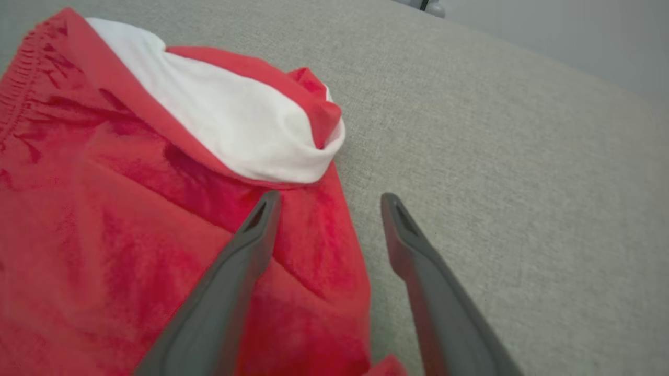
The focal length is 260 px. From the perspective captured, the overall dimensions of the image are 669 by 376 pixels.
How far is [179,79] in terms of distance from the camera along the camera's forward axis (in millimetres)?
113

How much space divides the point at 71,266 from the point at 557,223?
238mm

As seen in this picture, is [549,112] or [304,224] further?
[549,112]

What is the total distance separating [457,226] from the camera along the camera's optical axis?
0.433 ft

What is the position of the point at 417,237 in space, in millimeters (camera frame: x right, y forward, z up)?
(28, 83, -17)

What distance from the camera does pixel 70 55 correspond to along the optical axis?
0.119 m

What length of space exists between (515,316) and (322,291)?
0.091 metres

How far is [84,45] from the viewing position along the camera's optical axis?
10.8 centimetres

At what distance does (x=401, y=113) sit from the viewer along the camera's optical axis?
16.4 centimetres

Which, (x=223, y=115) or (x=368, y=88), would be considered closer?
(x=223, y=115)

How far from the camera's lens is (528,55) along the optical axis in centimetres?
22.1

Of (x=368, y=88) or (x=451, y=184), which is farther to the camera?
(x=368, y=88)

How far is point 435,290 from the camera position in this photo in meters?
0.067

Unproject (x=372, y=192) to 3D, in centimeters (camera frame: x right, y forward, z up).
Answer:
(2.2, 13.7, -0.4)

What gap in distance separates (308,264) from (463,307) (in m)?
0.069

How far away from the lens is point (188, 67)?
4.59 inches

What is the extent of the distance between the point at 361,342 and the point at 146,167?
0.380ft

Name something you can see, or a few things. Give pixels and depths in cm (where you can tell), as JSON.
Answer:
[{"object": "white panel", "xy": [246, 131], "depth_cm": 10.3}, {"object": "shorts", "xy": [104, 234]}, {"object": "gathered waistband", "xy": [15, 89]}]
